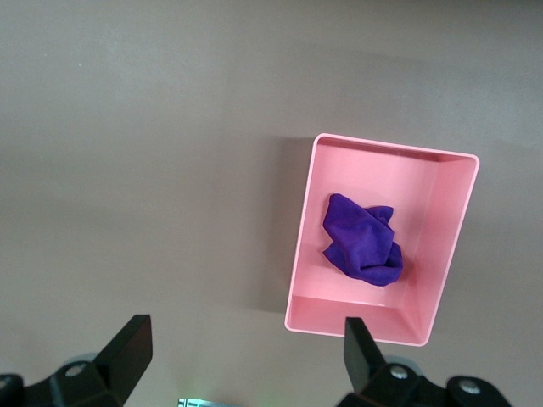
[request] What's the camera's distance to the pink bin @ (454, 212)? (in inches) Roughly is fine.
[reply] Maybe 20 in.
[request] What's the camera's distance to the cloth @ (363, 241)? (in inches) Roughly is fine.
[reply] Maybe 22 in.
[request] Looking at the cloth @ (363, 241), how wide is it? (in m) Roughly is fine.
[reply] About 0.14 m across.
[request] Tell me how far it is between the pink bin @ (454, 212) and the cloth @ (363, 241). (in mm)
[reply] approx 147 mm
